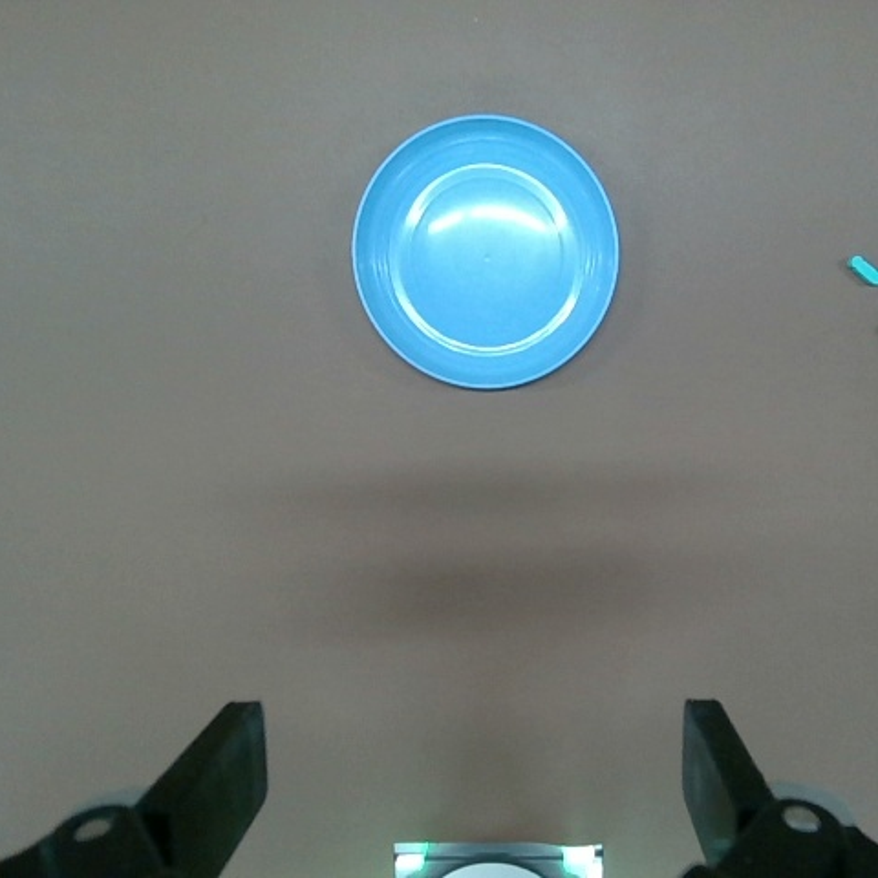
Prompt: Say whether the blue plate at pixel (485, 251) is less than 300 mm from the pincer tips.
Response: No.

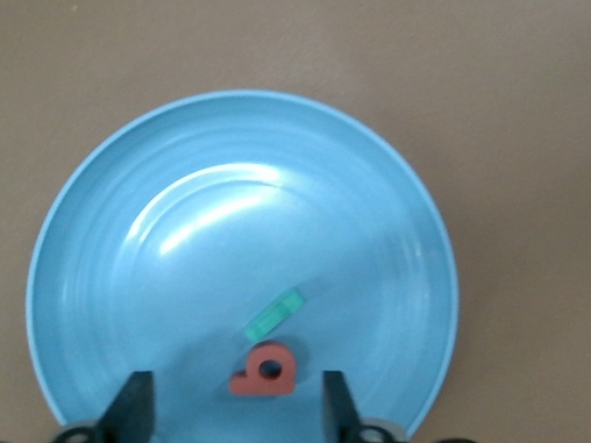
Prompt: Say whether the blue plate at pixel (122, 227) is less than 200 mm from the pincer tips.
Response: Yes.

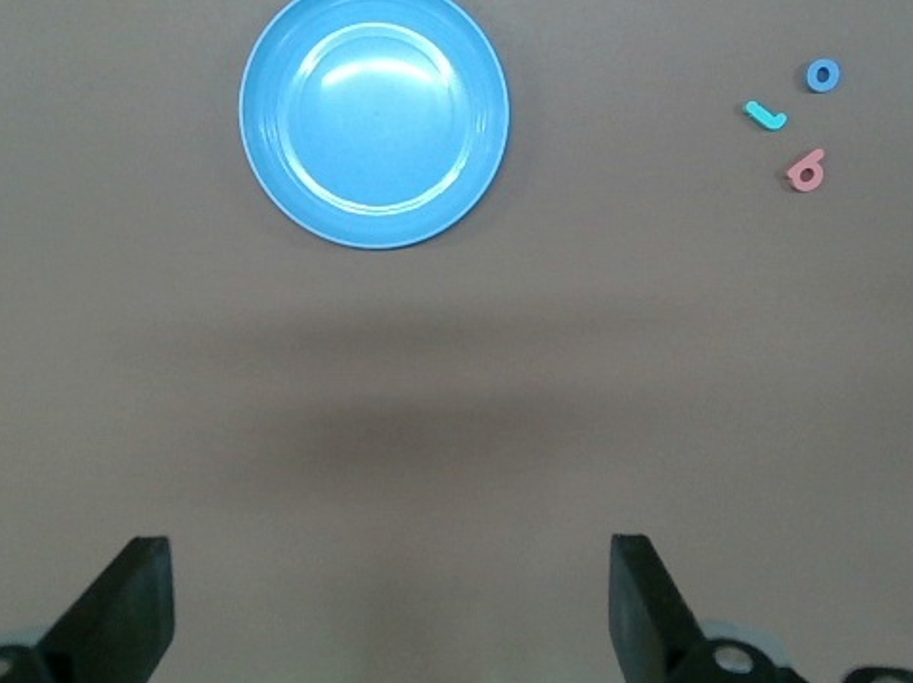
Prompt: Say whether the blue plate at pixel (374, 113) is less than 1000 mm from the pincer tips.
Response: Yes.

